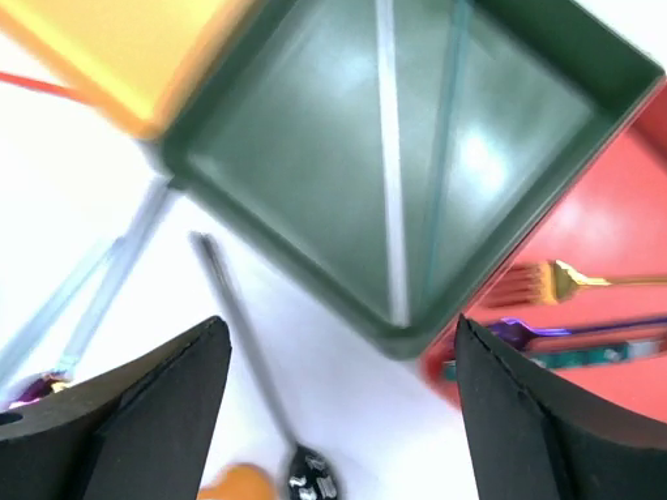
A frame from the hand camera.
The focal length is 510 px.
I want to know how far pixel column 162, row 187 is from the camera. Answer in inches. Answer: 13 inches
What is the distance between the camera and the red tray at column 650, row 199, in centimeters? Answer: 30 centimeters
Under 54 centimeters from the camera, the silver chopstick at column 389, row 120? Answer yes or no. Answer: yes
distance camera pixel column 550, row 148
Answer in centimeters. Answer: 31 centimeters
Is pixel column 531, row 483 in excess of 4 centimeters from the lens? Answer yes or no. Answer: yes
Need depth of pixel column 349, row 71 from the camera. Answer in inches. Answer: 12 inches
